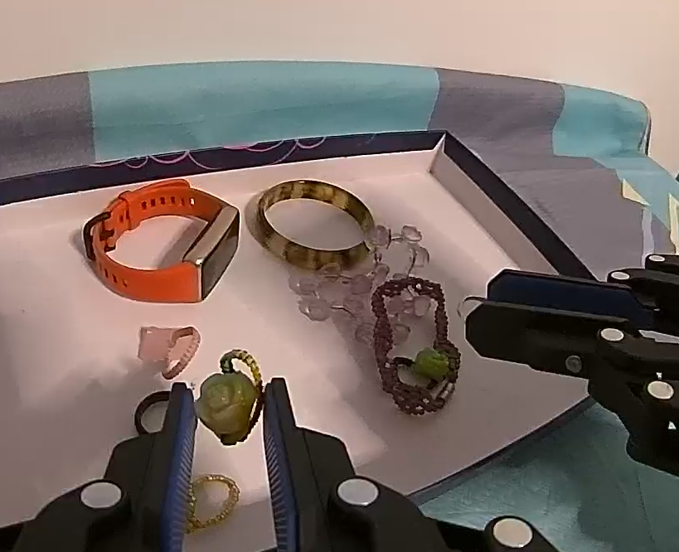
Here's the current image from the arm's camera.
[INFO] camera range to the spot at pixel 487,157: 37.4cm
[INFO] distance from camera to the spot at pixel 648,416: 10.3cm
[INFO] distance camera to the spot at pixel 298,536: 7.5cm
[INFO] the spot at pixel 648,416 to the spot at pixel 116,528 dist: 11.6cm
